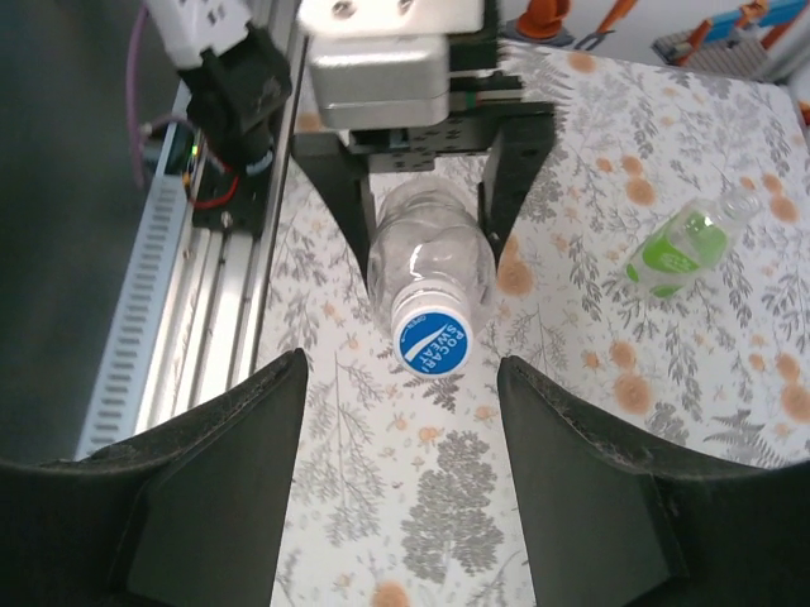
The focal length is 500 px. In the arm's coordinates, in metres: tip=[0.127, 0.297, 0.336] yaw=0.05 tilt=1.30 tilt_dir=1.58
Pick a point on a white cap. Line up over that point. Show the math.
White cap: pixel (432, 329)
Where the gripper would land: (350, 474)
Gap right in the picture ≈ 0.014 m
Gap up in the picture ≈ 0.019 m
Picture right, in the arm's axes = (cos(yaw), sin(yaw)) = (cos(0.05), sin(0.05)) = (0.999, 0.050)
Picture up, in the arm's axes = (-sin(yaw), cos(yaw)) = (-0.050, 0.999)
Move = gap right * picture right + gap up * picture up = 0.014 * (0.999, 0.050) + 0.019 * (-0.050, 0.999) = (0.013, 0.020) m
New position = tip + move = (0.127, 0.297) + (0.013, 0.020) = (0.140, 0.317) m
Length of the move = sqrt(0.013^2 + 0.020^2) = 0.024 m
Lined up already (within 0.02 m)? 0.024 >= 0.02, so no
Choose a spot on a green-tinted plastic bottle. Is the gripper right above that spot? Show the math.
Green-tinted plastic bottle: pixel (696, 239)
Where the gripper would land: (350, 474)
Gap right in the picture ≈ 0.303 m
Gap up in the picture ≈ 0.199 m
Picture right, in the arm's axes = (cos(yaw), sin(yaw)) = (cos(0.05), sin(0.05)) = (0.999, 0.050)
Picture up, in the arm's axes = (-sin(yaw), cos(yaw)) = (-0.050, 0.999)
Move = gap right * picture right + gap up * picture up = 0.303 * (0.999, 0.050) + 0.199 * (-0.050, 0.999) = (0.293, 0.214) m
New position = tip + move = (0.127, 0.297) + (0.293, 0.214) = (0.420, 0.511) m
Length of the move = sqrt(0.293^2 + 0.214^2) = 0.363 m
Lined up (within 0.02 m)? 0.363 >= 0.02, so no
